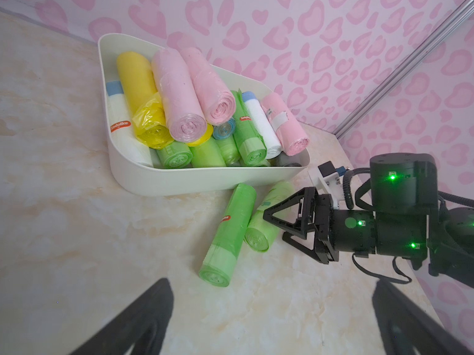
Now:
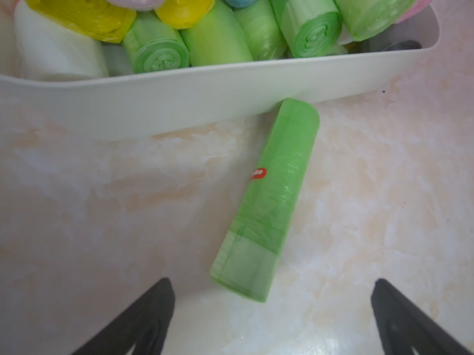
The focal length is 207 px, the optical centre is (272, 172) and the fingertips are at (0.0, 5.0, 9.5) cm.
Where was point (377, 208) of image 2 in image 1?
[288, 247]
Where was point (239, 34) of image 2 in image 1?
[218, 151]
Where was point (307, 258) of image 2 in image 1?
[249, 271]
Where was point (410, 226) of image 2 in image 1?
[306, 258]
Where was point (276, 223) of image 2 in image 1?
[236, 242]
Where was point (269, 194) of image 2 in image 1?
[232, 228]
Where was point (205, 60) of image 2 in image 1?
[202, 162]
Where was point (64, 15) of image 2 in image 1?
[144, 138]
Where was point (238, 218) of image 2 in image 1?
[216, 238]
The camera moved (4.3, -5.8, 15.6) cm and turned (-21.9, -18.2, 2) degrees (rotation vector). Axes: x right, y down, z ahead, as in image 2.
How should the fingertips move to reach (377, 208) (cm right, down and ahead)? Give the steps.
Same point in image 1: (288, 247)
Lens distortion: small, but non-square pixels can throw off triangulation
Estimated depth ≈ 22.0 cm
Right of the camera = (x - centre x) · depth / focal length = (377 - 272) · 22.0 / 207 = 11.2 cm
Down from the camera = (y - centre y) · depth / focal length = (208 - 172) · 22.0 / 207 = 3.8 cm
Offset = (right, down, depth) - fingertips = (11.2, 3.8, 22.0) - (0.0, 5.0, 9.5) = (11.2, -1.2, 12.5) cm
Would closing now pinch that exact spot? no
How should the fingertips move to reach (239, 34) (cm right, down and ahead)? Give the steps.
Same point in image 1: (218, 151)
Lens distortion: small
Without the rotation = (218, 151) rotated by (21.9, 18.2, -2) degrees = (281, 66)
Disparity in x = 281 - 239 = 42 px
Pixels from centre = 281 - 272 = 9 px
Depth = (focal length · move right - pixels from centre · move ahead) / disparity = (207 · 4.3 - 9 · 15.6) / 42 = (890.1 - 140.4) / 42 = 749.7 / 42 = 17.9 cm
Right of the camera ≈ -2.8 cm
Down from the camera ≈ -11.2 cm
Offset = (right, down, depth) - fingertips = (-2.8, -11.2, 17.9) - (0.0, 5.0, 9.5) = (-2.8, -16.2, 8.4) cm
Would closing now pinch that exact spot? no
